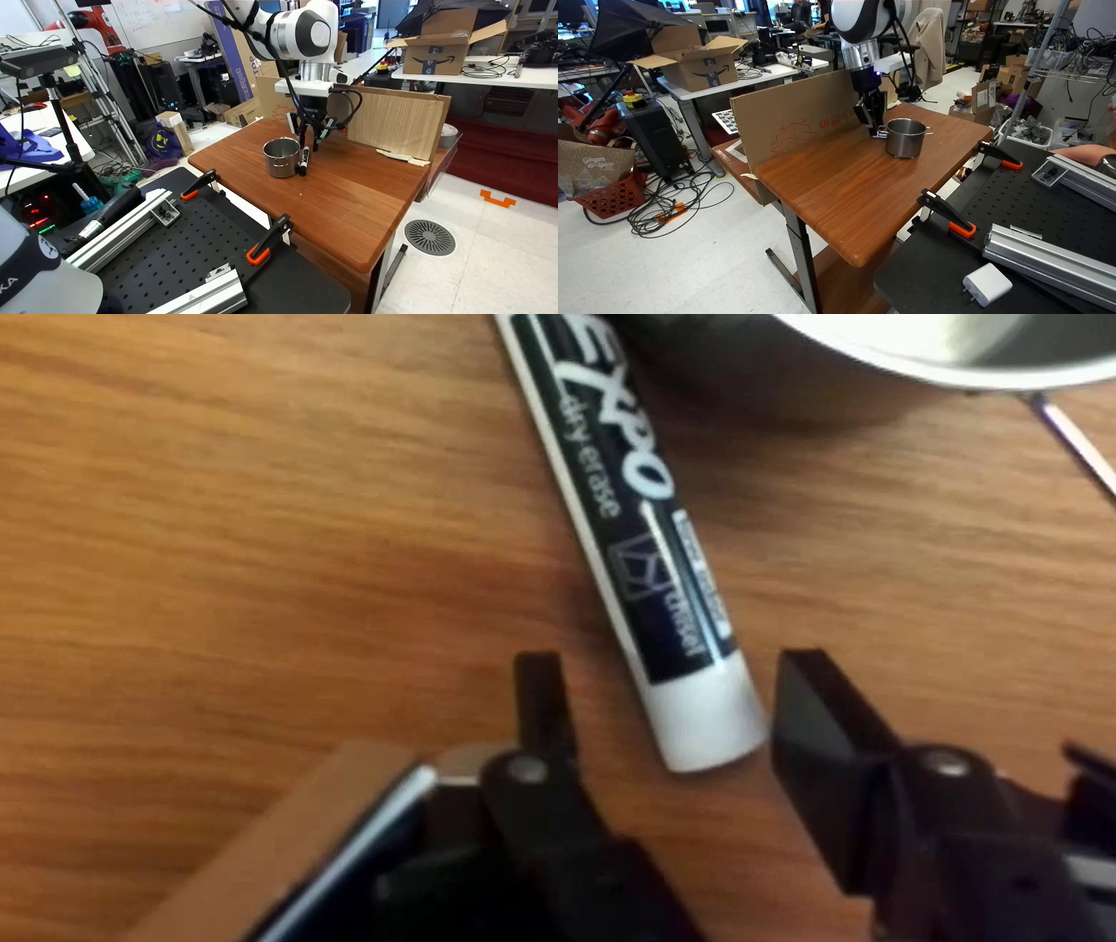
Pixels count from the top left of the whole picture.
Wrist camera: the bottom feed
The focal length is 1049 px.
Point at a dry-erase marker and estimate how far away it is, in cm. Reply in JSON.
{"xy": [620, 496], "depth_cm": 17.3}
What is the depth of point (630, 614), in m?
0.177
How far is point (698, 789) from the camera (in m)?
0.194
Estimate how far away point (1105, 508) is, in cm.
19.2
